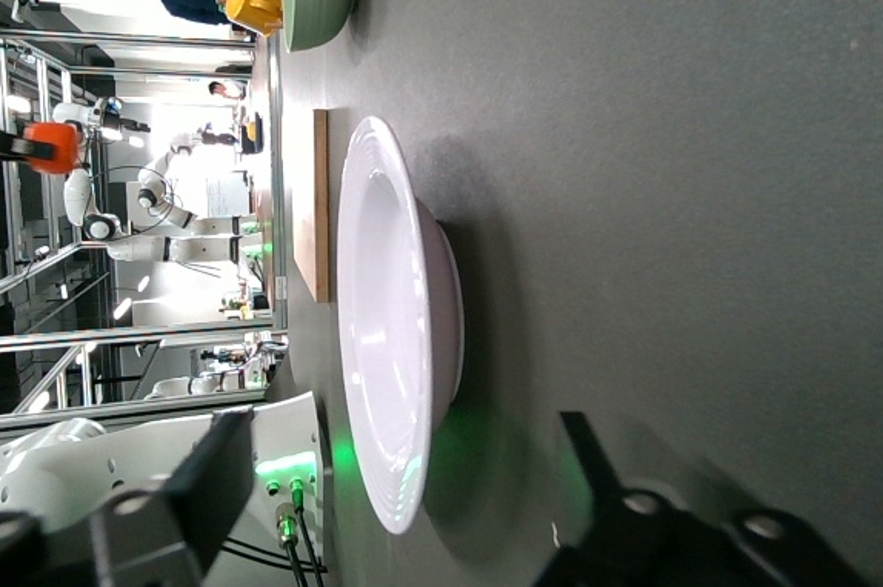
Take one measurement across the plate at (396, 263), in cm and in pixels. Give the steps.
True span ≈ 17.4 cm
Edge pixels: (392, 133), (409, 525)
Span in the image = √((409 - 392)² + (525 - 133)²) = 392 px
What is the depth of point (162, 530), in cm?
10.4
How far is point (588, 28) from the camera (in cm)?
18.3
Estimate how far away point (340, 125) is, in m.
0.613
